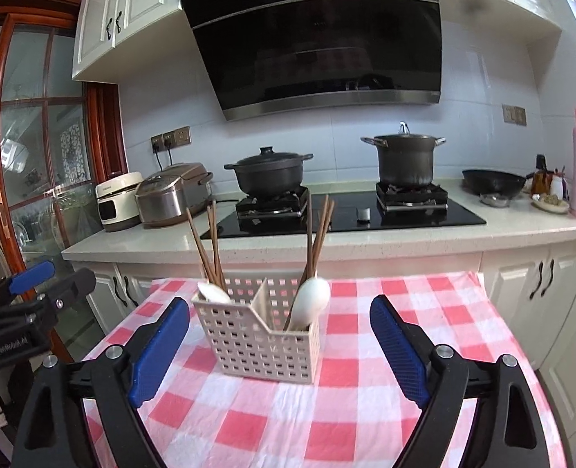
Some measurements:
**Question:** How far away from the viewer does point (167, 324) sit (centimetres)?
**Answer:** about 9.4 cm

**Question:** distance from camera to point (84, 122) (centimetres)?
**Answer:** about 101.4 cm

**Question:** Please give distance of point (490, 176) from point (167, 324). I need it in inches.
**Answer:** about 44.0 in

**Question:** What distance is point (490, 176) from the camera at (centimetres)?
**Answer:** about 75.1 cm

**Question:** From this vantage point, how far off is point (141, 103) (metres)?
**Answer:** about 1.101 m

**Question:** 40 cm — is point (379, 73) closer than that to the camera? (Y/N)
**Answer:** N

